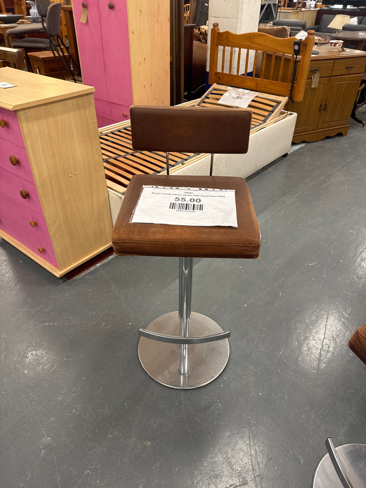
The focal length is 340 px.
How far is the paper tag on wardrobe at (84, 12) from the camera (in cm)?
305.3
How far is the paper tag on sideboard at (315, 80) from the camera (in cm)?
337.9
